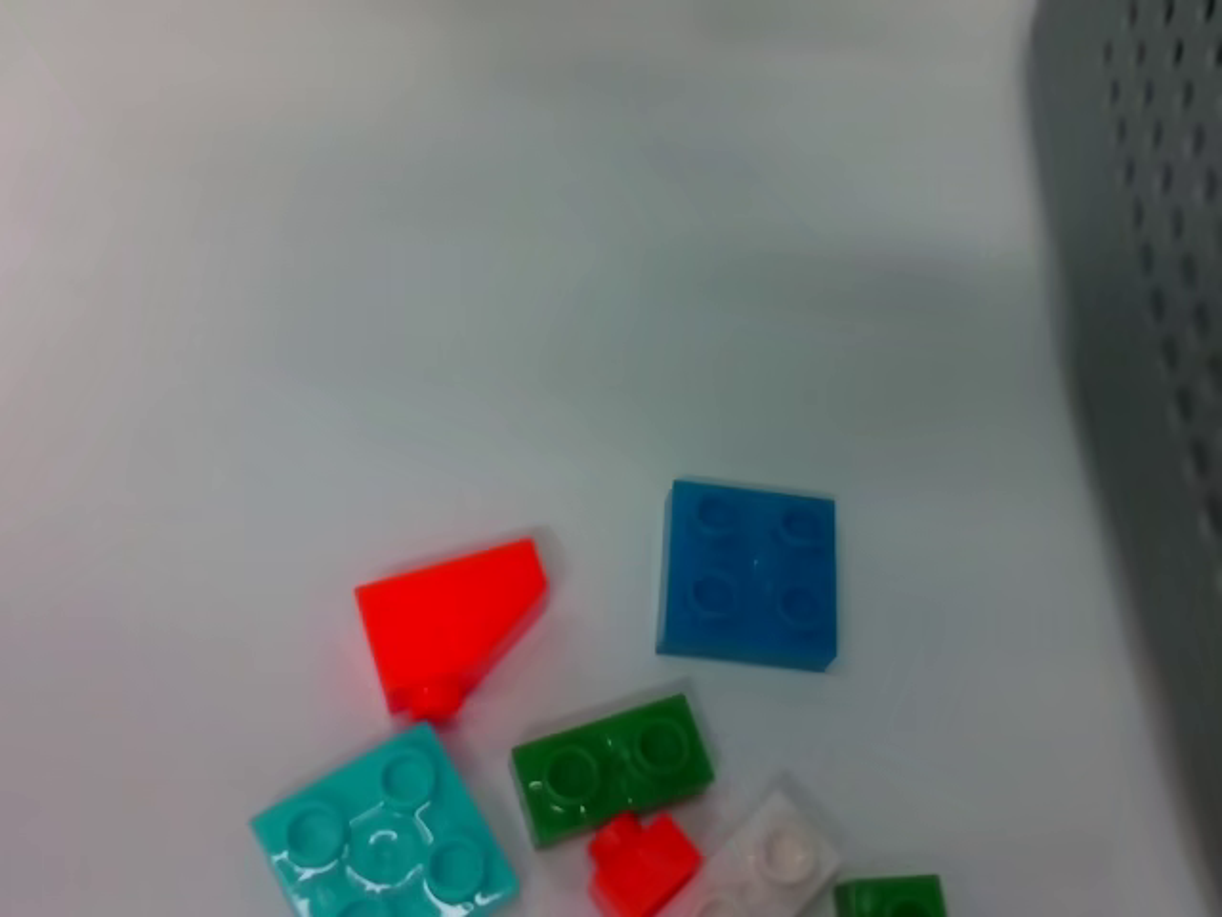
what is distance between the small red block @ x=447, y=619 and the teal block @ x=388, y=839 3.5 centimeters.
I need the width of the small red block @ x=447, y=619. 2.7 centimeters.
